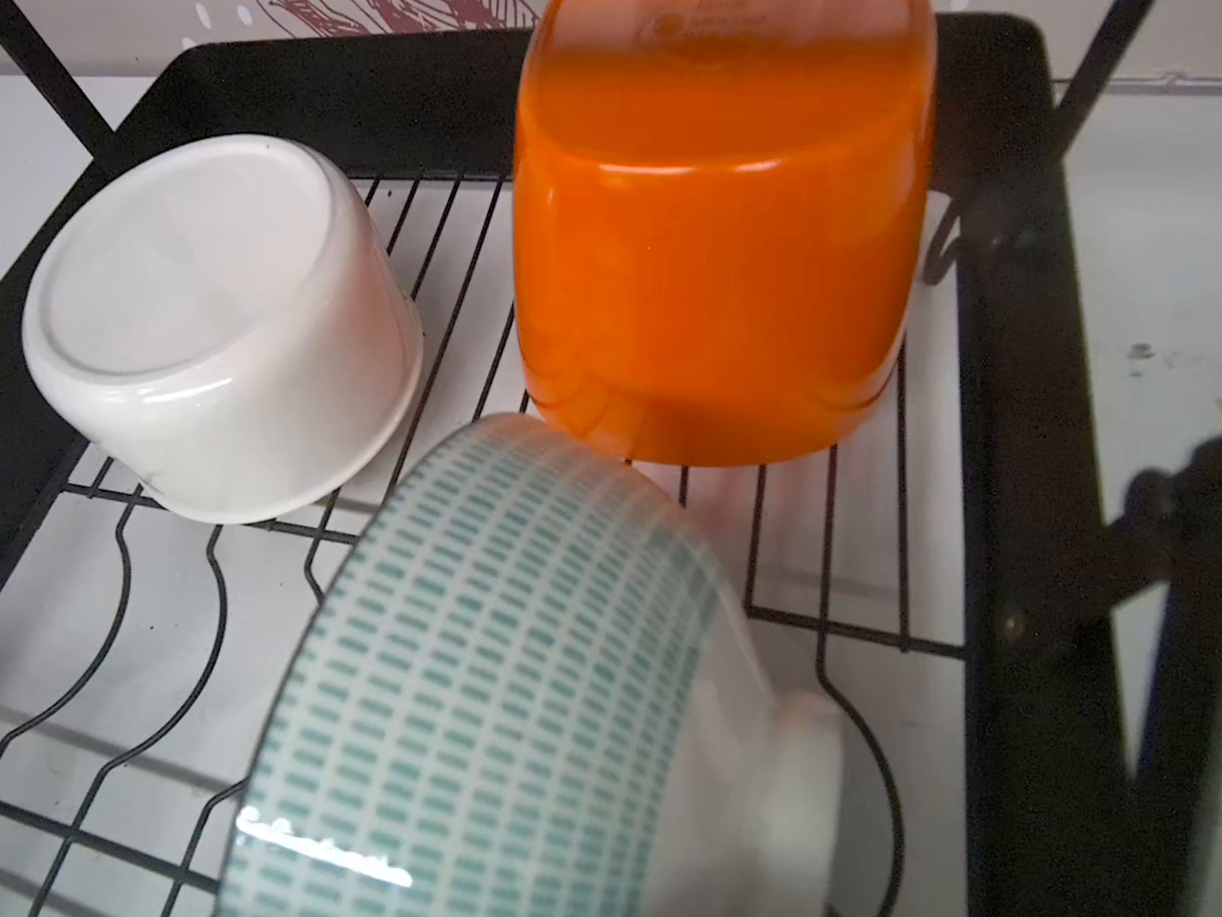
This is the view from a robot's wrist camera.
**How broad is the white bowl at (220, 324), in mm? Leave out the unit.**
111

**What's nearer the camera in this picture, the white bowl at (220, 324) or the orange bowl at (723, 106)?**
orange bowl

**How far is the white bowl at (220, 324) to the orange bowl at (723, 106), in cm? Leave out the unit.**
12.7

